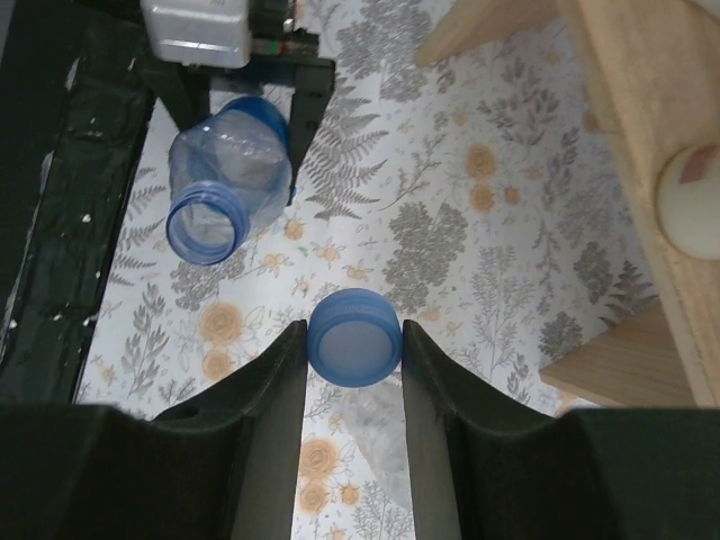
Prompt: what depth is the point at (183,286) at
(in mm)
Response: 422

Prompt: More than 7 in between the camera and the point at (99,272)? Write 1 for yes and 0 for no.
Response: 1

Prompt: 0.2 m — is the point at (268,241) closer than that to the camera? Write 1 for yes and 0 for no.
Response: 0

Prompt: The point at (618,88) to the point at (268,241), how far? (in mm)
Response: 315

